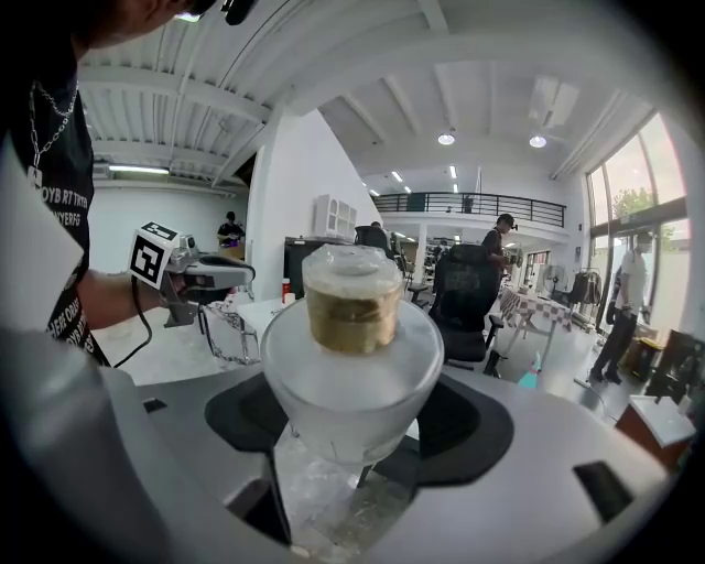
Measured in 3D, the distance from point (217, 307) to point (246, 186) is 3.85 meters.
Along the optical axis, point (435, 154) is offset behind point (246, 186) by 1.80 meters.
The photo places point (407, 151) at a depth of 5.69 meters.
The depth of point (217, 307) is 1.25 meters.
